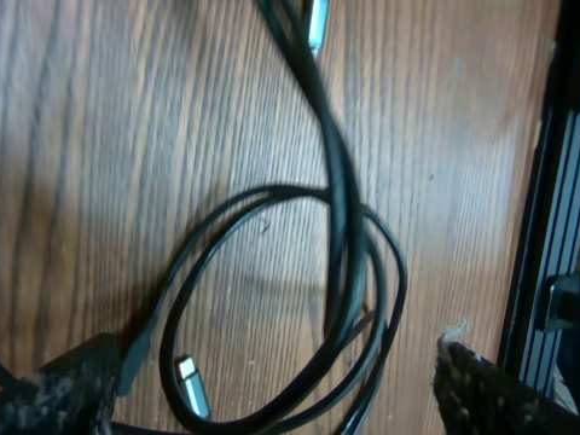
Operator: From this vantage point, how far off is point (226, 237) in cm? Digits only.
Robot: 17.8
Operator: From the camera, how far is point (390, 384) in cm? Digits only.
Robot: 26.2
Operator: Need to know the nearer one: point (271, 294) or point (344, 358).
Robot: point (271, 294)
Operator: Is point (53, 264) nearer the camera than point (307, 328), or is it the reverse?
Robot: point (53, 264)
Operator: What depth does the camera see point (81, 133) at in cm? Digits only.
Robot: 14.1
